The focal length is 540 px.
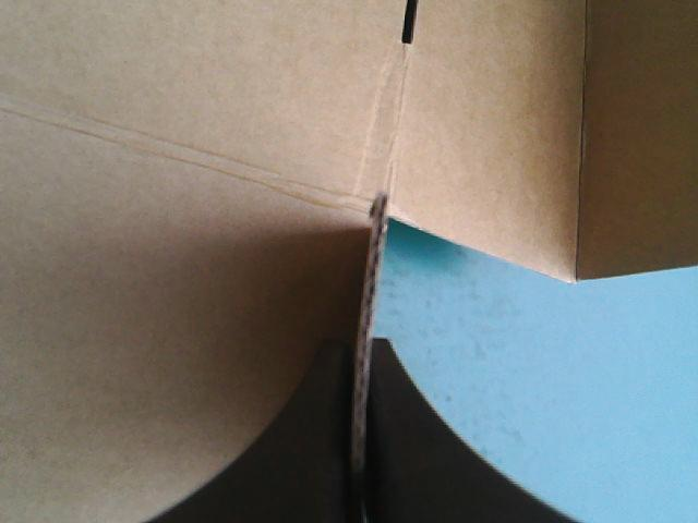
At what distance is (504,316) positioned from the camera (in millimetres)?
253

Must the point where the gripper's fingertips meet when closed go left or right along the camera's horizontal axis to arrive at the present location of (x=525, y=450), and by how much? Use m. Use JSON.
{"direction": "right", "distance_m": 0.083}

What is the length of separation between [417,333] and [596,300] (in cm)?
11.9

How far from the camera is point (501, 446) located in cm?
25.1

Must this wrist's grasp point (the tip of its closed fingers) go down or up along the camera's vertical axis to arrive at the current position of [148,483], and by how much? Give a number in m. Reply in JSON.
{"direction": "down", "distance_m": 0.044}

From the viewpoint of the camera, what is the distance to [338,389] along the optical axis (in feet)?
0.31

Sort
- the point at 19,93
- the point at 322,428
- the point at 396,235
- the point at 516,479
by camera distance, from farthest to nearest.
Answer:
the point at 516,479, the point at 396,235, the point at 19,93, the point at 322,428

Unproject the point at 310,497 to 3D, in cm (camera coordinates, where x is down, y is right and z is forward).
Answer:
(3.1, -0.4, 6.4)

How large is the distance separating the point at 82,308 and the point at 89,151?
0.151ft

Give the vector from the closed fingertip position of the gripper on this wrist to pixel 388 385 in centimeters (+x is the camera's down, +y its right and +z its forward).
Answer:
(-0.6, 0.6, -2.6)

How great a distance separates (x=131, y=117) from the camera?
0.17 metres

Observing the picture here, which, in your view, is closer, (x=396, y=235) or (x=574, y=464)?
(x=396, y=235)

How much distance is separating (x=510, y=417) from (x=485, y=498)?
8.16 inches

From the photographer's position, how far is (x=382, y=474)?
0.07m

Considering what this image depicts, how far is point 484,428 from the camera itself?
0.808 ft

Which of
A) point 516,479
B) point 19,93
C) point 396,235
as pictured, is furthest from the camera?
point 516,479

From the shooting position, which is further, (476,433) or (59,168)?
(476,433)

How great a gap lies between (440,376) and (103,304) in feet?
0.46

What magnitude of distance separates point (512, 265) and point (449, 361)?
56 millimetres

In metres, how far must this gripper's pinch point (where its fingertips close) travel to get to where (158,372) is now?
0.08

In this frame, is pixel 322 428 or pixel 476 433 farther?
pixel 476 433

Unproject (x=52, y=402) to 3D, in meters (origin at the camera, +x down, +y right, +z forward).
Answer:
(0.047, -0.084, 0.154)

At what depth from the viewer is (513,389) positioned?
0.26 meters

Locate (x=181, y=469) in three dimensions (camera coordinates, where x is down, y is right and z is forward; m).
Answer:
(0.073, -0.052, 0.171)

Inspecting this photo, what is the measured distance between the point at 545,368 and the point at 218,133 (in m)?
0.19

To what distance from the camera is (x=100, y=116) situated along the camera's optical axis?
162 millimetres

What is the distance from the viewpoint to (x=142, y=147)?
0.549 feet
